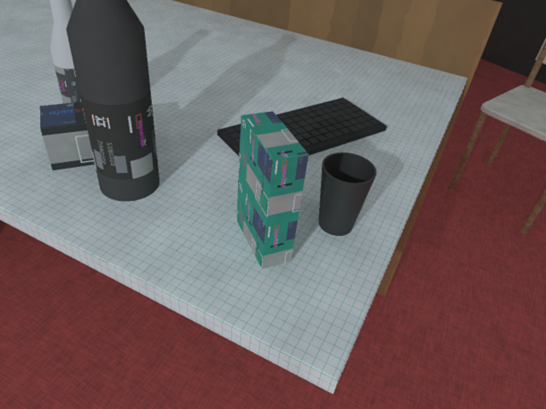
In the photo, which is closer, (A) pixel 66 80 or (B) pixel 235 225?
(B) pixel 235 225

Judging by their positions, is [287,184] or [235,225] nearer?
[287,184]

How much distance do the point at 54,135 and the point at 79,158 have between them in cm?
5.2

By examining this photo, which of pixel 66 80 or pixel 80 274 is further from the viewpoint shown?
pixel 80 274

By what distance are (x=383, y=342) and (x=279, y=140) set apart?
1210 mm

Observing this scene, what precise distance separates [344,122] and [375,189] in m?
0.186

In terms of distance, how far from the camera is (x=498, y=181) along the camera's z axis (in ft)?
7.579

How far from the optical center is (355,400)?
1.338 metres

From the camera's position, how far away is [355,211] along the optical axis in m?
0.591

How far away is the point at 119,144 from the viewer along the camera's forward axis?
57.6 cm

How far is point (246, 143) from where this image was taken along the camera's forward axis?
523 millimetres

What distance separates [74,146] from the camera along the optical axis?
66.7 centimetres

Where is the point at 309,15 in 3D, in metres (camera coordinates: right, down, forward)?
(0.099, -0.514, 1.200)

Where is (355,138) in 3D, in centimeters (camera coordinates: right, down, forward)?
(15.3, -12.3, 81.7)

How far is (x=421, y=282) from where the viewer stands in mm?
1724

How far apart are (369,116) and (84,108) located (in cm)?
53.1

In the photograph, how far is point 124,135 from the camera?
0.570 m
